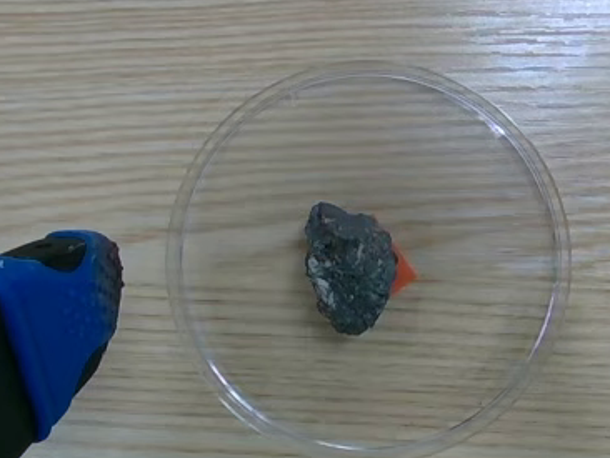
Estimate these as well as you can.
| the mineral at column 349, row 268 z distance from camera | 0.14 m |
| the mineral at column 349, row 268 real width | 0.02 m |
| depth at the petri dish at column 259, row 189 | 0.16 m |
